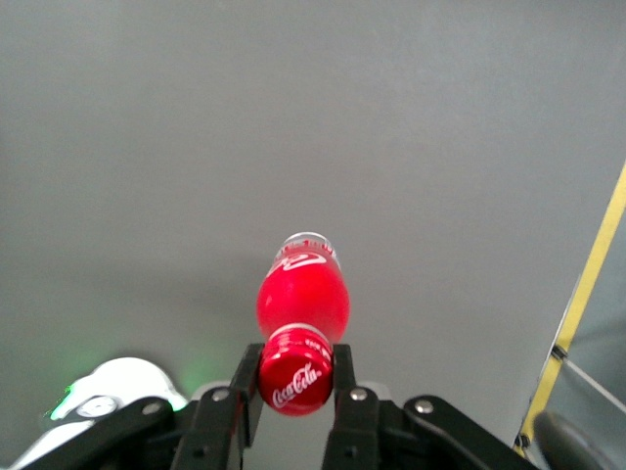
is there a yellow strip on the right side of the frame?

yes, there is

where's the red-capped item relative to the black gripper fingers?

It's between the two black gripper fingers.

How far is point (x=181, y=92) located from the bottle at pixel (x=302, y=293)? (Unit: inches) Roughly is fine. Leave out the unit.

18

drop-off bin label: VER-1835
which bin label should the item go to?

VER-1835

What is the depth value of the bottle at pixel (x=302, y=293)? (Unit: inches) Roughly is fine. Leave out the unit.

7

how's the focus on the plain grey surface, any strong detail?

soft and a bit grainy, little detail

